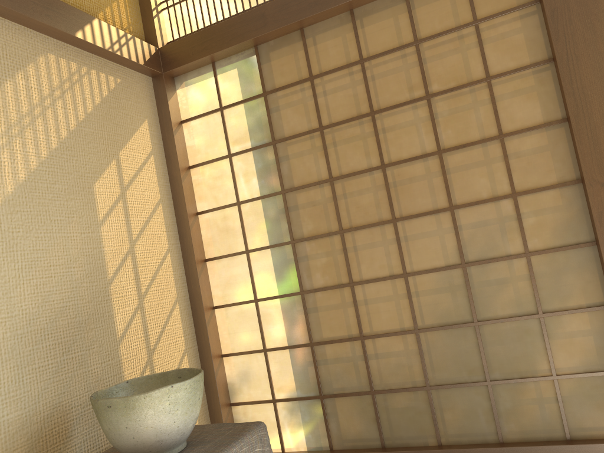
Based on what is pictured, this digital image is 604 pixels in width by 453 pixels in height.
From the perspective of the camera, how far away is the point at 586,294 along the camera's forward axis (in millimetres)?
2056

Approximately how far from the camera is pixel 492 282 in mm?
2191

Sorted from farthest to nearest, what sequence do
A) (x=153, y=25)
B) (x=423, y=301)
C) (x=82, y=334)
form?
(x=153, y=25)
(x=423, y=301)
(x=82, y=334)

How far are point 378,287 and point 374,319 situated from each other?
147 millimetres

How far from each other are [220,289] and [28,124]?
3.90 ft

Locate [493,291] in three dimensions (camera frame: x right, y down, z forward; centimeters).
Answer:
(80, 27, 219)

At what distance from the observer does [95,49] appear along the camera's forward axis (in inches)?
92.4

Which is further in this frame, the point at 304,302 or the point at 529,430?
the point at 304,302

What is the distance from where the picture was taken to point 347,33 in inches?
96.0

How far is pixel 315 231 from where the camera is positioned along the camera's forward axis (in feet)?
8.21

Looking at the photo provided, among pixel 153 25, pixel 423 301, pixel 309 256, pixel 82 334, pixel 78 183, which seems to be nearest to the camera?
pixel 82 334

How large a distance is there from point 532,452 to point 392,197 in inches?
46.6

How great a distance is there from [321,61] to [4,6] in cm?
131

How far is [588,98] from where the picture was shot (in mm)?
1971

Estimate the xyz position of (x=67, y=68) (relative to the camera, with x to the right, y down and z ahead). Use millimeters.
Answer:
(-995, -672, 2219)

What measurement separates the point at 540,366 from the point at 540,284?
1.09ft

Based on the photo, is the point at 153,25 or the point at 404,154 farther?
the point at 153,25

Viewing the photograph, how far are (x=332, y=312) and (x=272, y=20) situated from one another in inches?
55.8

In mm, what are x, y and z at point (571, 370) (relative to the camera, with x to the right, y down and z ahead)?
(1070, 571, 2078)

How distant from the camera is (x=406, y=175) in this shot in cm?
233

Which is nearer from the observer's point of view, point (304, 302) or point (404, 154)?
point (404, 154)

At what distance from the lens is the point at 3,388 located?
1680mm

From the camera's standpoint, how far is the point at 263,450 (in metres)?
1.76
